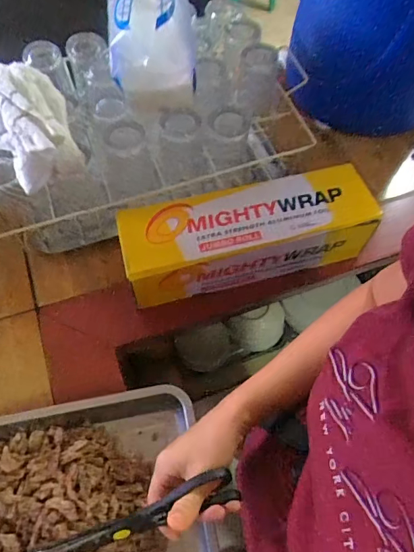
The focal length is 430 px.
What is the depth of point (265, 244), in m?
0.60
